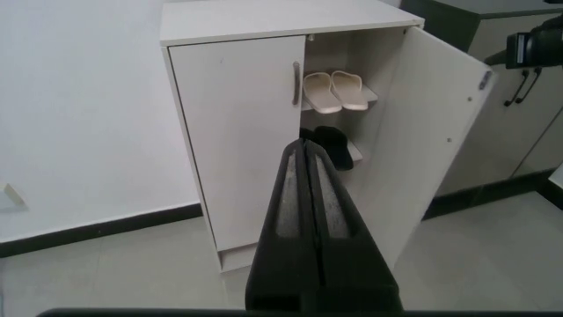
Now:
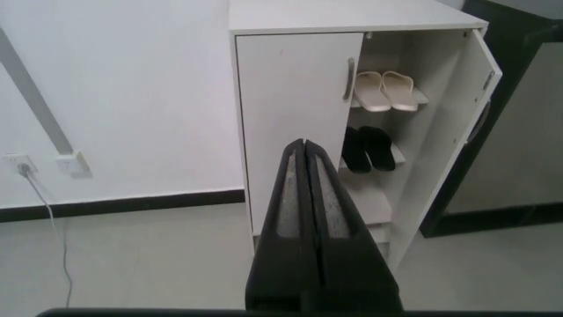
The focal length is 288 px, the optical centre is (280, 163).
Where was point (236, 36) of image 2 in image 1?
[168, 47]
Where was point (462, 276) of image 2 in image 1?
[426, 263]
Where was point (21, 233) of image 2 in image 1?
out of view
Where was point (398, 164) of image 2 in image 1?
[355, 162]
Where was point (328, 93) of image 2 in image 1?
[276, 99]
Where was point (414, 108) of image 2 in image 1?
[365, 107]
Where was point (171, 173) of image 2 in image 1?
[122, 195]
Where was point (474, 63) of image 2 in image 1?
[415, 59]
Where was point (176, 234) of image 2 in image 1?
[134, 259]
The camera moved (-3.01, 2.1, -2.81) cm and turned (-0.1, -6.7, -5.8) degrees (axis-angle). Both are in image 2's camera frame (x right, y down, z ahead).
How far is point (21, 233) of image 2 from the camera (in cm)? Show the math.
Match in image 1: out of view, so can't triangulate
Depth ≈ 114.1 cm
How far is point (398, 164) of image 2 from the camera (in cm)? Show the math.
Match in image 1: (355, 162)
Lens distortion: small
With the camera's turn undone = (355, 162) rotated by (0.1, 6.7, 5.8) degrees = (392, 171)
Disparity in y = 171 - 164 = 7 px, too small to triangulate
Depth ≈ 96.8 cm
